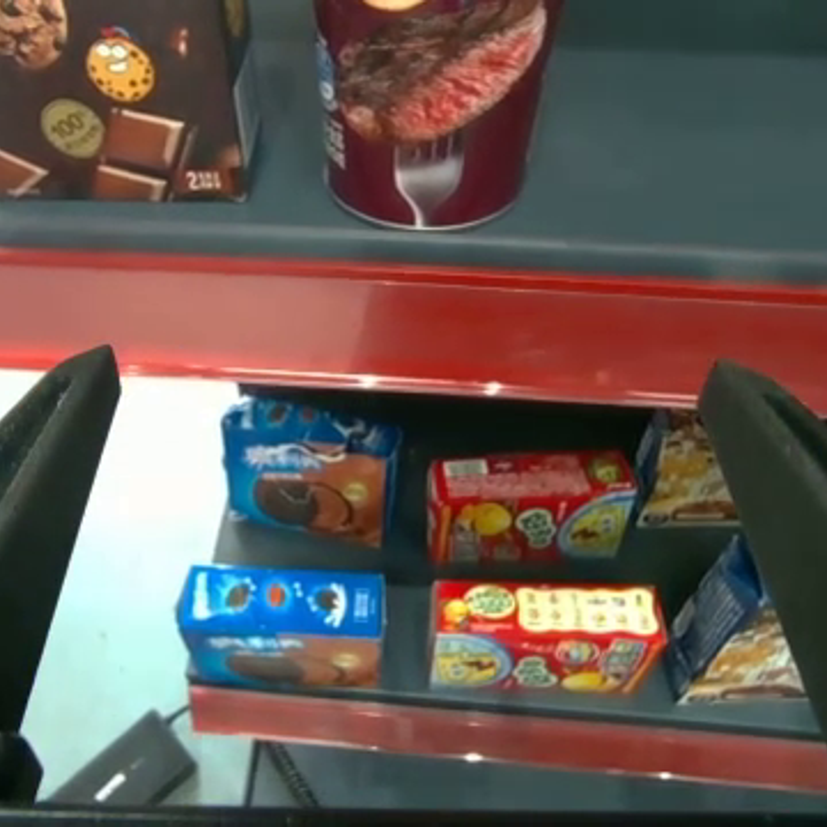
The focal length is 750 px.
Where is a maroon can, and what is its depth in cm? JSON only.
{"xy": [433, 65], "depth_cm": 19.4}
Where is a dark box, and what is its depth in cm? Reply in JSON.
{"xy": [97, 88], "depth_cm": 21.5}
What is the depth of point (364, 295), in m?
0.229
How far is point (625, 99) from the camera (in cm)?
27.7
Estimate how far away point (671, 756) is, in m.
0.534
